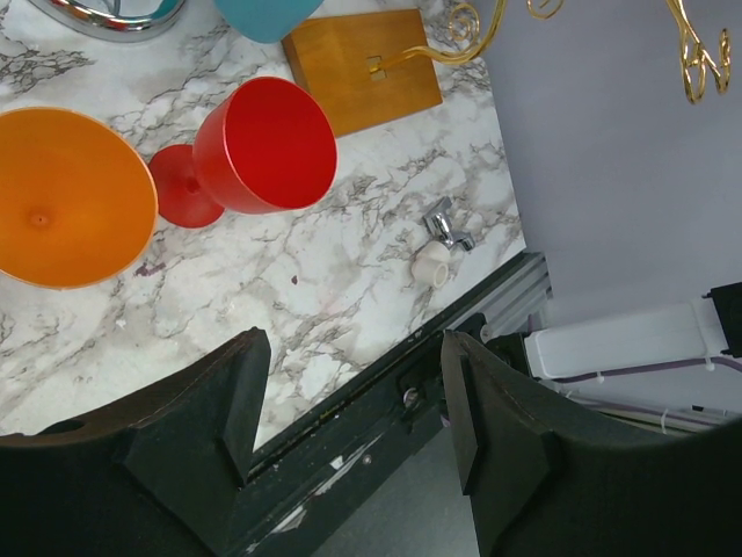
Answer right or left: which side of the gripper is the orange cup near (70,192) on in the image?
Answer:
left
gripper left or right of the red cup near (264,144)?
Answer:
right
Looking at this image, if the gripper moves 30cm forward, will the fingertips travel beyond the orange cup near (70,192)?
Answer:
yes
Does forward motion of 30cm put the gripper's fingertips on the far side of the point level with the red cup near (264,144)?
Answer:
yes
